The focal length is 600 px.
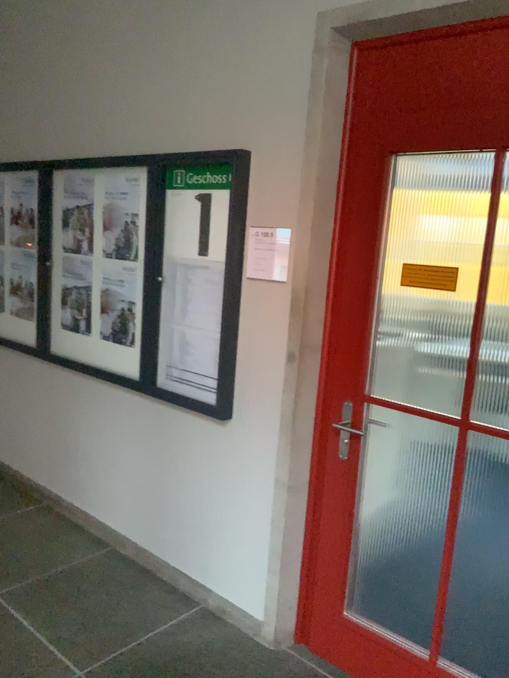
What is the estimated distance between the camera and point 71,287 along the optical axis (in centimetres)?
334

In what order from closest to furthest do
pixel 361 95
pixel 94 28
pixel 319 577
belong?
1. pixel 361 95
2. pixel 319 577
3. pixel 94 28

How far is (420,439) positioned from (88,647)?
5.07 ft

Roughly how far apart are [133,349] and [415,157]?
1650 millimetres

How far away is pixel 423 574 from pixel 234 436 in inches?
36.4

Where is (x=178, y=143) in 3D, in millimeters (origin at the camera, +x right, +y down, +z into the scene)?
(-343, -882, 2702)

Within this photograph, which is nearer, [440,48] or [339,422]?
[440,48]

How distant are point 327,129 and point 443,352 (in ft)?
2.98

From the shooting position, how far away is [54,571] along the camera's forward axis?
290cm

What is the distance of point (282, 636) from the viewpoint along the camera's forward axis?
2534mm

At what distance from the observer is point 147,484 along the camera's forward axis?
3.03m

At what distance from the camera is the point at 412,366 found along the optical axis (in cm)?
212

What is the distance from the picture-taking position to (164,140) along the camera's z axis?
2.76 m

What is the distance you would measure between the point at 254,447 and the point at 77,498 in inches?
58.3

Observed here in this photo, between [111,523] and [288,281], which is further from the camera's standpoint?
[111,523]

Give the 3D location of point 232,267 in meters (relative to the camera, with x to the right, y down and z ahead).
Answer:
(-0.09, -0.30, 2.52)

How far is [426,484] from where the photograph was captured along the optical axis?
2.10 meters

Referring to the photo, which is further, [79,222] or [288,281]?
[79,222]

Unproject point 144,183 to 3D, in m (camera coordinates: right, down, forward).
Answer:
(-0.52, -0.75, 2.86)

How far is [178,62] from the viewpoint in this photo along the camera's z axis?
266 centimetres

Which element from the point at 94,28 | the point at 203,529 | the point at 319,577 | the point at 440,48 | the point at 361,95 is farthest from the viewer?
the point at 94,28

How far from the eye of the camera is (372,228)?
2.20m

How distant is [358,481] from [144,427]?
1.19 m
